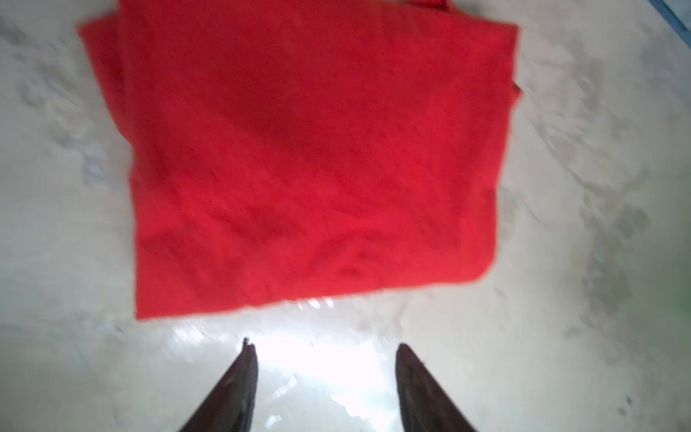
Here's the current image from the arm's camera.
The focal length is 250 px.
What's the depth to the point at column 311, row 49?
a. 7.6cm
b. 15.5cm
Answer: b
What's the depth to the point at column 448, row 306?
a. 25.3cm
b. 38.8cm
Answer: a
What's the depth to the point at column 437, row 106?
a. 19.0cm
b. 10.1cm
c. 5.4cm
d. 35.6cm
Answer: a
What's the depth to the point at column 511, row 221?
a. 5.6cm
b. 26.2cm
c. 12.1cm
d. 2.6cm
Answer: b
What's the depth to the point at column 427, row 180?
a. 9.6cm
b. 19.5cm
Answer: b
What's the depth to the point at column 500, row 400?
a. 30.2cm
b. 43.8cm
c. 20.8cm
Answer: a
